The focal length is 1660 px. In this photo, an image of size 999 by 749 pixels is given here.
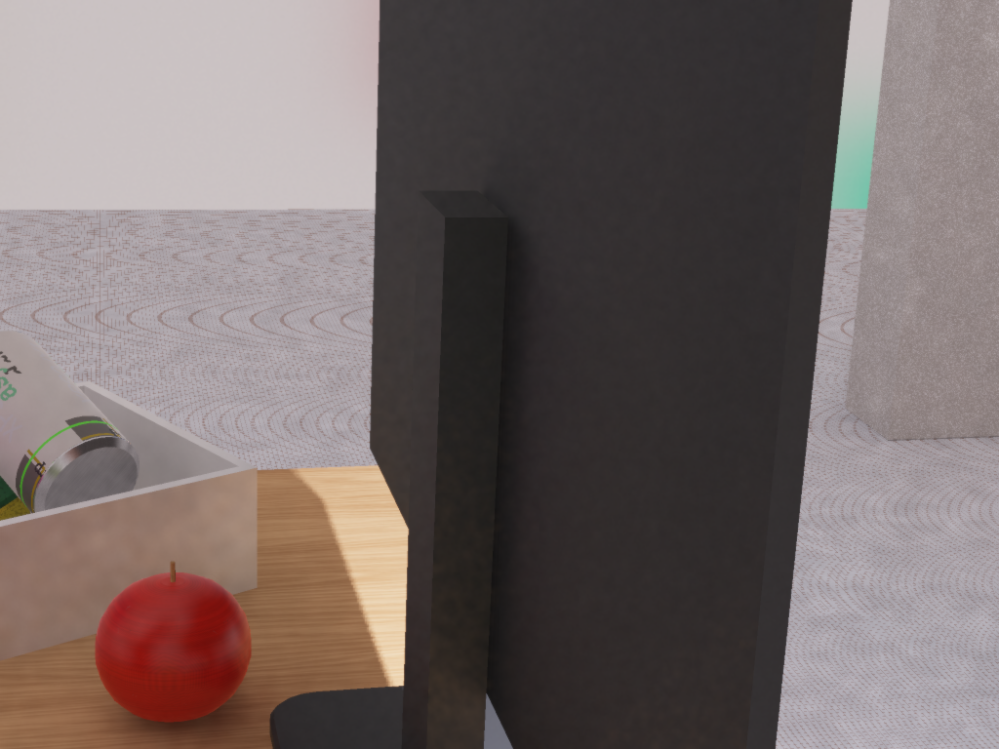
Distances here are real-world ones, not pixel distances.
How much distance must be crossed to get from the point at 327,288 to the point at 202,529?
3.523 m

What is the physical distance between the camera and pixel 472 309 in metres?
0.652

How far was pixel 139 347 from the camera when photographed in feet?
12.540

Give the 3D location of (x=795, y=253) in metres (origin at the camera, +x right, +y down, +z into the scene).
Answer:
(0.068, -0.028, 0.385)

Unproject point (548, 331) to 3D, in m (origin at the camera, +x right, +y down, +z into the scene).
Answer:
(0.018, -0.016, 0.596)

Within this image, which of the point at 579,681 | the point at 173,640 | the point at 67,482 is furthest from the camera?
the point at 67,482

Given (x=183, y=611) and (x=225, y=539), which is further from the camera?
(x=225, y=539)

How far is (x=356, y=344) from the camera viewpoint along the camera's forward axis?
3.925 meters

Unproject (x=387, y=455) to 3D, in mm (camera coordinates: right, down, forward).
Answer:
(-63, 46, 939)

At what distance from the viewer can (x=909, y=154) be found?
3285 mm

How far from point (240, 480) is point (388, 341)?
0.119 meters

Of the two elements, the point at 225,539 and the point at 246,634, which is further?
the point at 225,539

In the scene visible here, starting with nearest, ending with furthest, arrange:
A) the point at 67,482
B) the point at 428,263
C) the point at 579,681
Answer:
the point at 579,681 < the point at 428,263 < the point at 67,482

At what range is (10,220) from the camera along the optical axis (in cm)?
506.5

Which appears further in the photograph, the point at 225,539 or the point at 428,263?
the point at 225,539

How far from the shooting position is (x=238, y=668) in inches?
31.78

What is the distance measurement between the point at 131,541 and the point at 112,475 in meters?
0.048

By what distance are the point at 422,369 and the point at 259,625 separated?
11.61 inches

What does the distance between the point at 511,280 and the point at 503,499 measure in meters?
0.090

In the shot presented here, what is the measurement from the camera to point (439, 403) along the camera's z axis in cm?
66.0

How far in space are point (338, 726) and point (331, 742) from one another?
0.053 ft

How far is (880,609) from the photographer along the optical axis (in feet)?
8.579

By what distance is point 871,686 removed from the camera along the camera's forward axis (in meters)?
2.361
